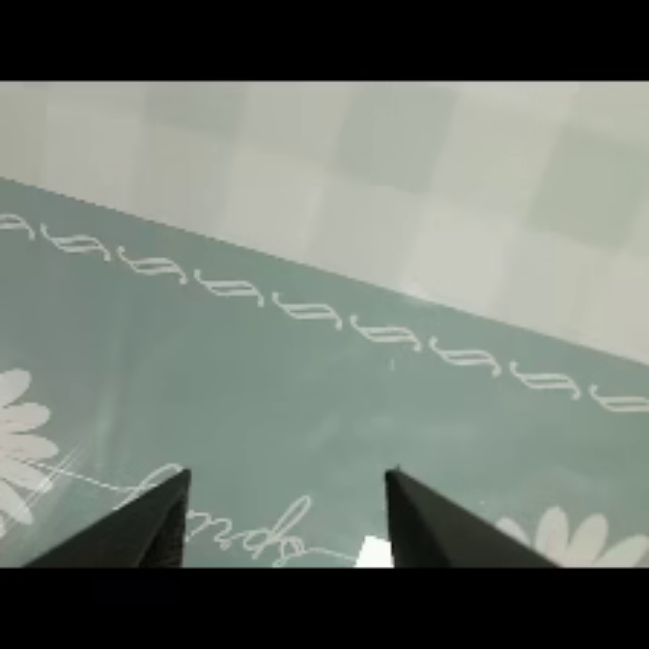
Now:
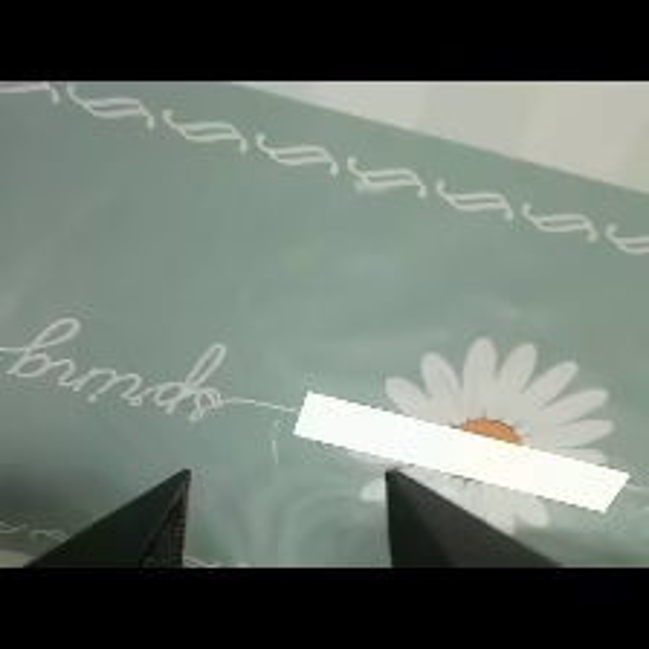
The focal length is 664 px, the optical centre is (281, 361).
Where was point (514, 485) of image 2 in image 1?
out of view
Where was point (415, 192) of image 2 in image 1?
[491, 371]
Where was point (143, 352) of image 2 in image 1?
[236, 498]
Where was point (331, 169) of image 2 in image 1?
[415, 347]
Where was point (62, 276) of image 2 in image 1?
[173, 427]
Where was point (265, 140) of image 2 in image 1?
[357, 320]
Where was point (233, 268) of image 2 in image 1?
[323, 427]
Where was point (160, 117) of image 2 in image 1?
[269, 297]
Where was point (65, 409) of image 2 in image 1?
hidden
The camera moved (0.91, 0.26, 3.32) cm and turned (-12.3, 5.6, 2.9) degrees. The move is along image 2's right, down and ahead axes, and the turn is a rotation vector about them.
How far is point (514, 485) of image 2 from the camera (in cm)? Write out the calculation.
In image 1: out of view, so can't triangulate
Depth by eye ≈ 33.0 cm
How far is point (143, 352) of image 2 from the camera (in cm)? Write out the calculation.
In image 1: (236, 498)
Lens distortion: small
With the camera's turn undone = (236, 498) rotated by (12.3, -5.6, -2.9) degrees = (175, 358)
Shift in x = 175 − 143 = 32 px
Pixels from centre = 175 − 281 = -106 px
Depth = (focal length × move right − pixels from centre × move ahead) ÷ shift = (664 × 0.91 − (-106) × 3.32) ÷ 32 = (604.24 − (-351.92)) ÷ 32 = 956.16 ÷ 32 = 29.9 cm
